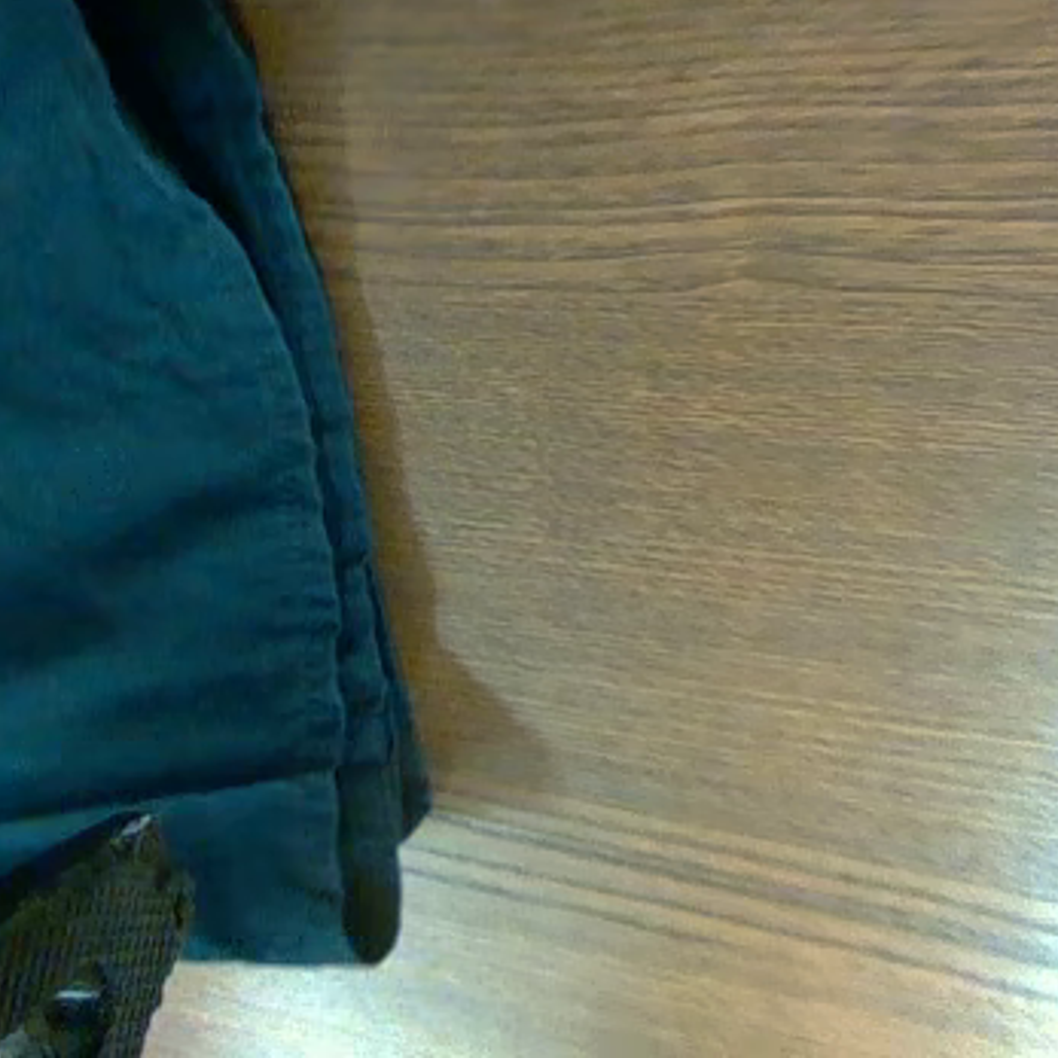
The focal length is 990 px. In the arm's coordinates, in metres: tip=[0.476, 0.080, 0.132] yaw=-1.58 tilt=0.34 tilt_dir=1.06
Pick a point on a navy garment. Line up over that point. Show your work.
Navy garment: at (32, 629)
Spot straight below the gripper: (820, 509)
Offset right in the picture ≈ -0.227 m
Offset up in the picture ≈ -0.055 m
Picture right, in the arm's axes = (cos(yaw), sin(yaw)) = (cos(-1.58), sin(-1.58)) = (-0.009, -1.000)
Picture up, in the arm's axes = (-sin(yaw), cos(yaw)) = (1.000, -0.009)
Move = offset right · picture right + offset up · picture up = -0.227 · (-0.009, -1.000) + (-0.055) · (1.000, -0.009) = (-0.053, 0.227) m
Target = tip + move = (0.476, 0.080) + (-0.053, 0.227) = (0.423, 0.307) m
Length of the move = √((-0.053)² + 0.227²) = 0.233 m
Lined up before moving (within 0.02 m)? 0.233 ≥ 0.02, so no
